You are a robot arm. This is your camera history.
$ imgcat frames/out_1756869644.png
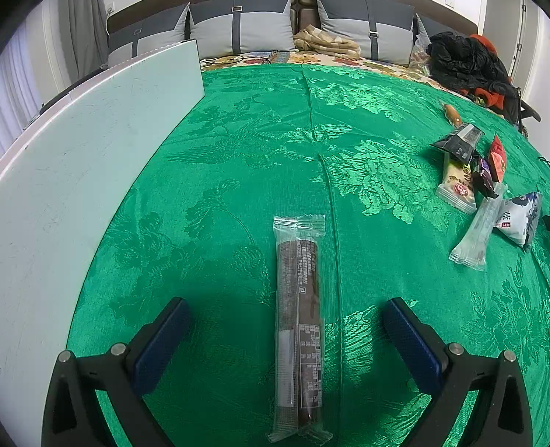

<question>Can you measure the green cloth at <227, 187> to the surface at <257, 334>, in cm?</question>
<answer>They're about 11.2 cm apart.</answer>
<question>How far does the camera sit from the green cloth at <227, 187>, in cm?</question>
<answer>Roughly 17.6 cm.</answer>
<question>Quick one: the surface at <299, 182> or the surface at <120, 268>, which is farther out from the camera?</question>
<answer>The farther one is the surface at <299, 182>.</answer>
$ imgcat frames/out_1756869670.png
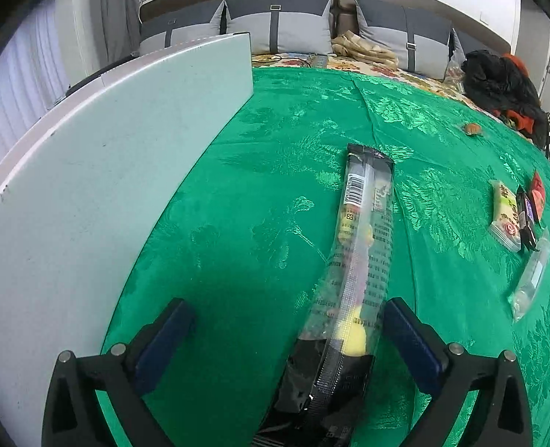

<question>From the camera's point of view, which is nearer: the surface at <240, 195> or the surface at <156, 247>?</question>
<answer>Going with the surface at <156, 247>.</answer>
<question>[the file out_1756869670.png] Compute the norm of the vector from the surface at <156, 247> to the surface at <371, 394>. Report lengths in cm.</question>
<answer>It comes to 16.2 cm.</answer>
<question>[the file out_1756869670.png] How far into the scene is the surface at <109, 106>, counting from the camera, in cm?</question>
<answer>8.7 cm, roughly.</answer>
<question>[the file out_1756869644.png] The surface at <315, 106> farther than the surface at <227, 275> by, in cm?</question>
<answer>Around 13.7 cm, I think.</answer>
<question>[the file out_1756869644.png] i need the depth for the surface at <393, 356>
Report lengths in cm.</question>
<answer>Roughly 9.5 cm.</answer>
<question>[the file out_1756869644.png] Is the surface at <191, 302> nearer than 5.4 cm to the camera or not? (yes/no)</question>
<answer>No</answer>
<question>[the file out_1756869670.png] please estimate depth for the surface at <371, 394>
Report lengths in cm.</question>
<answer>Roughly 8.2 cm.</answer>
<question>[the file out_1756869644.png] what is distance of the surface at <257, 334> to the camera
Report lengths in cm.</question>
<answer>The surface at <257, 334> sits about 10.9 cm away.</answer>
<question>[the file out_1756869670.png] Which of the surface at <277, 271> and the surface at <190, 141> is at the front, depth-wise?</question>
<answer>The surface at <277, 271> is the nearer one.</answer>
